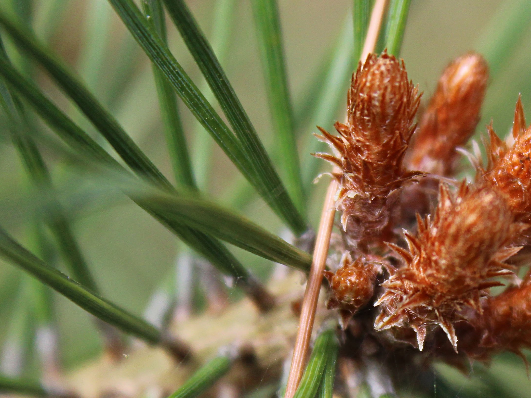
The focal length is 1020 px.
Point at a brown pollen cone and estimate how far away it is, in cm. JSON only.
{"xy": [373, 149], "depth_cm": 6.3}
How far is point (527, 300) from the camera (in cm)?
6.6
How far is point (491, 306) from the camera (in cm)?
6.7
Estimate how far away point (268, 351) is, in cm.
7.7
